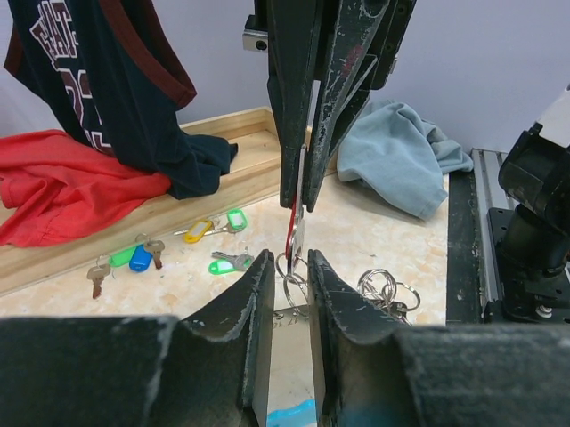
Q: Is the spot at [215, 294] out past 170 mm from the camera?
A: Yes
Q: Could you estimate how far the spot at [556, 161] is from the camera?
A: 30.8 cm
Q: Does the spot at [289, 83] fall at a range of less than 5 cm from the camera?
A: No
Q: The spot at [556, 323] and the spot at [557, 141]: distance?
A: 17.0 cm
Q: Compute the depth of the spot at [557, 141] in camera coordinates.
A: 31.1 cm
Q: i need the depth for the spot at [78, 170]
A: 43.8 cm
